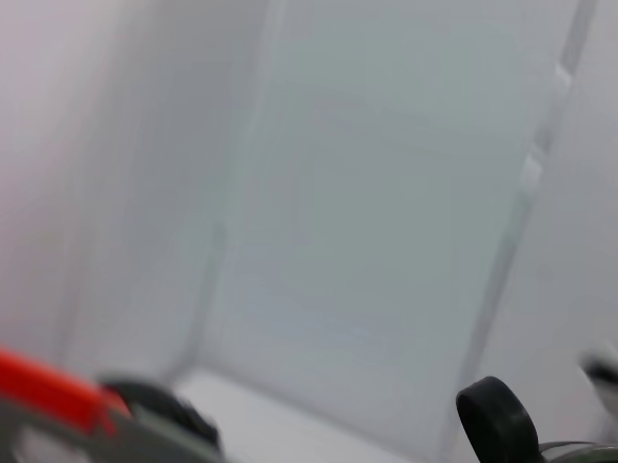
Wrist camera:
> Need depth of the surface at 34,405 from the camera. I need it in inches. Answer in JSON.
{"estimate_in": 16.5}
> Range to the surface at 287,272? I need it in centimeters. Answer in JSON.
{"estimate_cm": 96.3}
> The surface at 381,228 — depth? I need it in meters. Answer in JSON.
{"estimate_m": 0.924}
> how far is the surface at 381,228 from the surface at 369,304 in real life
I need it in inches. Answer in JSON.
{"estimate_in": 4.4}
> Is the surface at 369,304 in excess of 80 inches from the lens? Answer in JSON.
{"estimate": false}
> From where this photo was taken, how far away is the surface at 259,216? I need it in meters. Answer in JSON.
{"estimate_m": 0.964}
